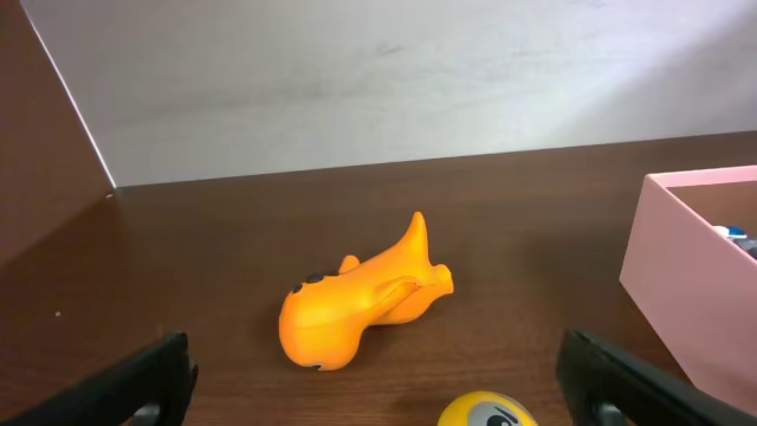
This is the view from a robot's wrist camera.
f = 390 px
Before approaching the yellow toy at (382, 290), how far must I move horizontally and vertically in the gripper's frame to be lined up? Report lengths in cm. 0.2 to the right and 10.2 down
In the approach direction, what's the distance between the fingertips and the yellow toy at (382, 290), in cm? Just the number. 15.8
